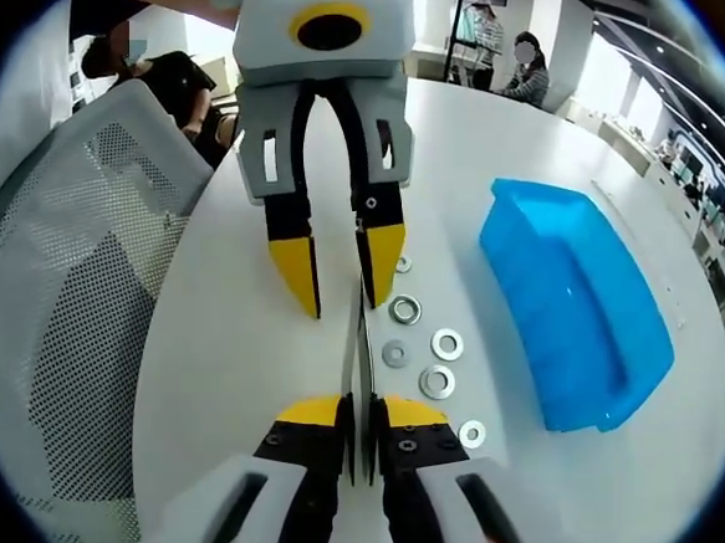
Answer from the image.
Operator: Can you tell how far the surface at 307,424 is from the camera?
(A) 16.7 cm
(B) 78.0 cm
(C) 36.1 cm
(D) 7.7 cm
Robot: (D) 7.7 cm
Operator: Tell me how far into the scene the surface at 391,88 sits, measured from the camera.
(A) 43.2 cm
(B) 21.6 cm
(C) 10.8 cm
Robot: (C) 10.8 cm
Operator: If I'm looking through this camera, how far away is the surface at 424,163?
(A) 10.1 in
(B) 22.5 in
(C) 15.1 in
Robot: (A) 10.1 in
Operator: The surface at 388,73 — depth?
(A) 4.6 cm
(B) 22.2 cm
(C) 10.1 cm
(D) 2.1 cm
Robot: (C) 10.1 cm
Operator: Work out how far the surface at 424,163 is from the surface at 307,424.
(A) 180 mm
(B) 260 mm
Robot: (B) 260 mm
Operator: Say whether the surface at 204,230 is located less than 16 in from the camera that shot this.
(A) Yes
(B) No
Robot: (A) Yes
